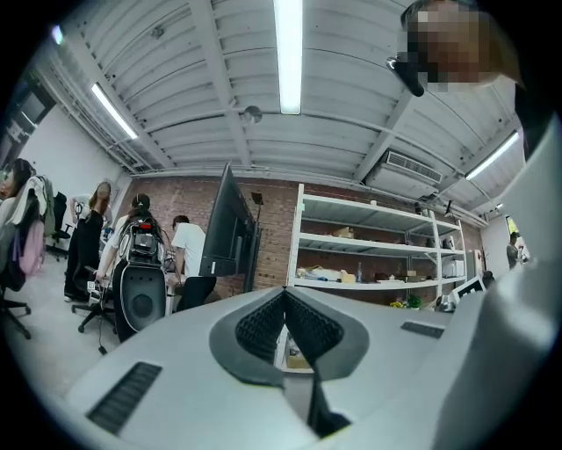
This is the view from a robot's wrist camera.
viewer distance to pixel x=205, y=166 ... 227 centimetres
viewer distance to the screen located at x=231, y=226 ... 91 centimetres
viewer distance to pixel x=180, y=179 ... 229 centimetres
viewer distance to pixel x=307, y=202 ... 146 centimetres
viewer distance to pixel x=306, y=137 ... 172 centimetres
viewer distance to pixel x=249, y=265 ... 109 centimetres
